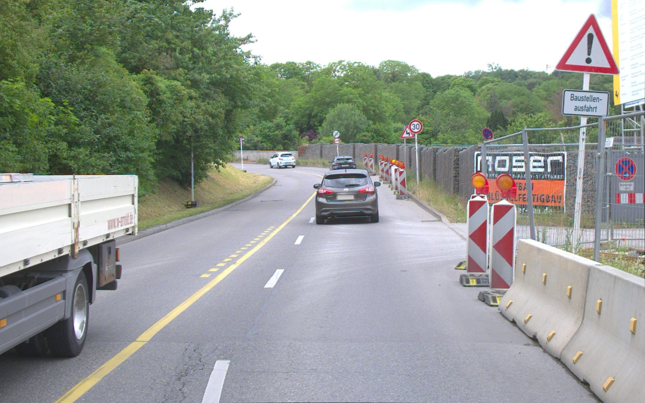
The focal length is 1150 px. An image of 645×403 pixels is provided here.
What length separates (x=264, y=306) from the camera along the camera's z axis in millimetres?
13483

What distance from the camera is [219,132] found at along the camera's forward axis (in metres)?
44.2

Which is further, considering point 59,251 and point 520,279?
point 520,279

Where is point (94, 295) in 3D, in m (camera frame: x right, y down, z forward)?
(-1.94, 0.84, 9.88)

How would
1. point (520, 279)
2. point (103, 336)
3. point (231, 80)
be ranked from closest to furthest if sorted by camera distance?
1. point (103, 336)
2. point (520, 279)
3. point (231, 80)

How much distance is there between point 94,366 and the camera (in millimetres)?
9362

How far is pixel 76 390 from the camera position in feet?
27.2

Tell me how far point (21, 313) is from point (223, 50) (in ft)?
129

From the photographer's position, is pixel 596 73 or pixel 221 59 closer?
pixel 596 73

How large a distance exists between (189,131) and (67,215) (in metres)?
33.6

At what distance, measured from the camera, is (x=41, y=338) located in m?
8.26

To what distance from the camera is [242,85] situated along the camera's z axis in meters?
47.6

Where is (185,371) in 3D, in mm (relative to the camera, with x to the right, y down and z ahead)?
(-1064, 1368, 9074)

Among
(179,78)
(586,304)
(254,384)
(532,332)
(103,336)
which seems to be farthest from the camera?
(179,78)

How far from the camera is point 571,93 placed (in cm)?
1410

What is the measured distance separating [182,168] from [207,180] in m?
3.17

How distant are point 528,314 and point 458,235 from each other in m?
14.6

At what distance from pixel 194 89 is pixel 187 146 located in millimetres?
12016

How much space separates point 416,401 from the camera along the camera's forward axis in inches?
314

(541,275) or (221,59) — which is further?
(221,59)

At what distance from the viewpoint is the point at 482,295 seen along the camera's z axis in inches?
584

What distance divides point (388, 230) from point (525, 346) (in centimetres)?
1799

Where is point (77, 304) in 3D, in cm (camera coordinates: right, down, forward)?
(-196, 86, 926)
